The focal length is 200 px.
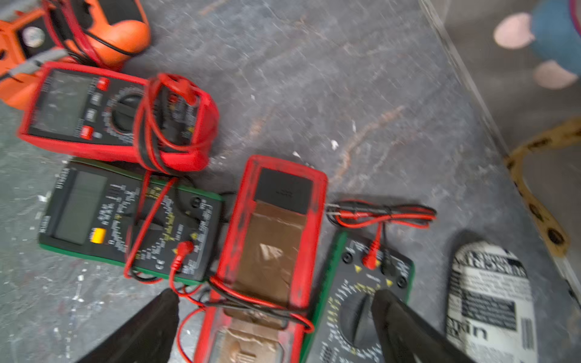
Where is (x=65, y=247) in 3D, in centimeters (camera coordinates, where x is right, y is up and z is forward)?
(-19.9, -5.7, 18.8)

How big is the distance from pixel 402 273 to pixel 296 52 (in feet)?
0.869

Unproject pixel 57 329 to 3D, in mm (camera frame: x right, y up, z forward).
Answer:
(-221, -138, 202)

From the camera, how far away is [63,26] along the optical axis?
207mm

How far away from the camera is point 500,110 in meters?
0.287

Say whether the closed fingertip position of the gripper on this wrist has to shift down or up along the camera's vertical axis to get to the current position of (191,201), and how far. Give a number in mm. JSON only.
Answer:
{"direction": "up", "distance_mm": 33}

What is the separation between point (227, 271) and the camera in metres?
0.177

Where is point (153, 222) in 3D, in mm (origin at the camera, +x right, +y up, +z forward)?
(-116, -35, 186)

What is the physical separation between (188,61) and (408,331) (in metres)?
0.309

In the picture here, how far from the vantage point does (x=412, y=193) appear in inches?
9.23

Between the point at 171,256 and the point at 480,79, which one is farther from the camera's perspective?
the point at 480,79

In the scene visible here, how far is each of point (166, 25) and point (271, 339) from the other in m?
0.353

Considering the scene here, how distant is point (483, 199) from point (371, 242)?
0.152 metres

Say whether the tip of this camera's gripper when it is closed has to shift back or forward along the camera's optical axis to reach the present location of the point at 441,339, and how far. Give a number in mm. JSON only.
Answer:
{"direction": "back", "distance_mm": 32}

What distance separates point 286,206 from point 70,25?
27.6cm

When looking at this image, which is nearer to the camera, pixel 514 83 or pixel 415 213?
pixel 415 213

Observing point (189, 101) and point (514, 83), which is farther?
point (514, 83)

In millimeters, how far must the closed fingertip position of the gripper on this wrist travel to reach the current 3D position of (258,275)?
91

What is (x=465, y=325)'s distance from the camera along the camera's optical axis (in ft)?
0.625

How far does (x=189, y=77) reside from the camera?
251 millimetres

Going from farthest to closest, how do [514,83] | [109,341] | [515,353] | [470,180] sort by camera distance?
1. [514,83]
2. [470,180]
3. [515,353]
4. [109,341]

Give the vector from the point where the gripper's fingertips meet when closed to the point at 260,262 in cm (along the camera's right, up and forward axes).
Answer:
(-1.8, -1.7, 8.7)

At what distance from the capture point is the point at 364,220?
220 mm

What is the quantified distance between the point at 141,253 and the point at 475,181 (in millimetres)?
363

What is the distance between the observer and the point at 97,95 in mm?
190

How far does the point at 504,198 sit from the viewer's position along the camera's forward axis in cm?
23.5

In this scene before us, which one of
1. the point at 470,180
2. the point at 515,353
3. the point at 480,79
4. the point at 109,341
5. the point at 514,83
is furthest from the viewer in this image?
the point at 480,79
